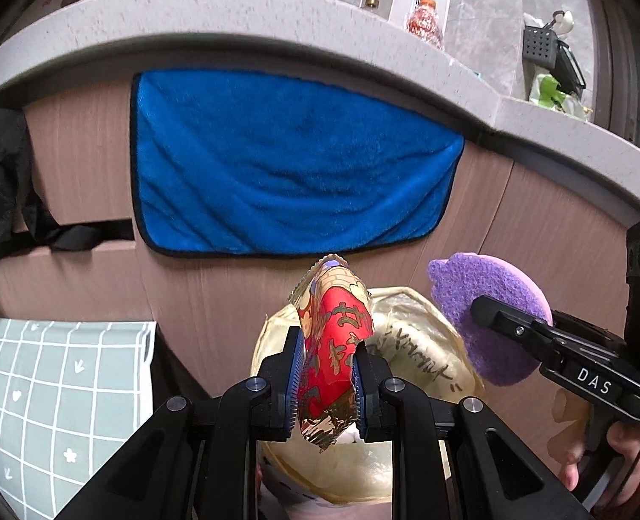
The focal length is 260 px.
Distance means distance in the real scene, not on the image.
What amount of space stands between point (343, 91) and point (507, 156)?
0.237 meters

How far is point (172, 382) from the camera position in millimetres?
273

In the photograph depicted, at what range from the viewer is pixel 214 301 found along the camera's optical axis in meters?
0.273

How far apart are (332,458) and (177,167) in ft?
0.853

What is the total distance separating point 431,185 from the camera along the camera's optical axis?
283mm

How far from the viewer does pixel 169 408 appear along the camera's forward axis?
0.197ft

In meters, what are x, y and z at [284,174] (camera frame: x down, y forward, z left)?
(-0.075, 0.220, 0.032)

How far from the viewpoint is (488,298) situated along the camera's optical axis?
13.8cm

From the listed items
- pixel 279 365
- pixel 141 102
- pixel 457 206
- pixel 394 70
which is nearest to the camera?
pixel 279 365

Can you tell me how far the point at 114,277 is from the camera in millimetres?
209

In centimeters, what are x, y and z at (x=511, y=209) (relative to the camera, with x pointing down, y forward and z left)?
(-6.7, 27.0, -24.8)

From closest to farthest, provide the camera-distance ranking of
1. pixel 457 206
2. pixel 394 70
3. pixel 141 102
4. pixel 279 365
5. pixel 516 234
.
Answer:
pixel 279 365
pixel 141 102
pixel 394 70
pixel 516 234
pixel 457 206

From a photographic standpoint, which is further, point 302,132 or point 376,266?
point 376,266

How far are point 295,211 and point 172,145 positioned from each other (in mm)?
127

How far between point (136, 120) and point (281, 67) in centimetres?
12.3

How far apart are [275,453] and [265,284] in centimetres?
17.7

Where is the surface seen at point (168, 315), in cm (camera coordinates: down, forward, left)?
(6.3, 25.7, 17.3)

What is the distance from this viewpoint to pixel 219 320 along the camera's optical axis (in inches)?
11.39

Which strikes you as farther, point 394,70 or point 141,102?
point 394,70

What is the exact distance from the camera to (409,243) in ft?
1.118

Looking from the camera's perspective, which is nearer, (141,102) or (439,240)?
(141,102)

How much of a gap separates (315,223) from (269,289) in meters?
0.094

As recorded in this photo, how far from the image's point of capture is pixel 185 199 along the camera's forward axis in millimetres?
193
